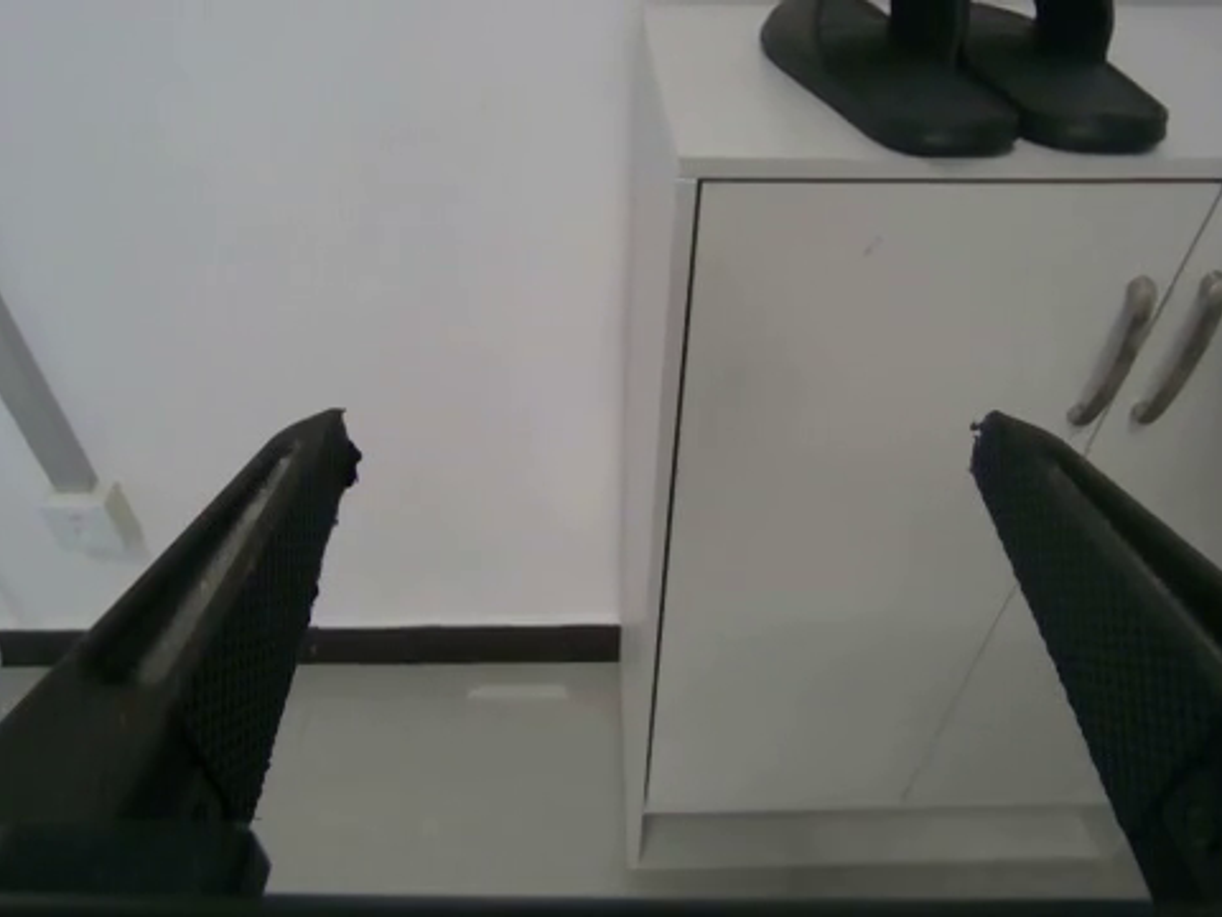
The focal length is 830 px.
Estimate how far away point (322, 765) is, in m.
0.889
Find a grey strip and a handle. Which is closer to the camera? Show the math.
Grey strip: pixel (34, 416), depth ≈ 72.0 cm
Handle: pixel (1126, 340), depth ≈ 40.0 cm
Compare the depths: 40.0 < 72.0
Closer to the camera: handle
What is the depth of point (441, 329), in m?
0.692
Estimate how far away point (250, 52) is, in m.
0.556
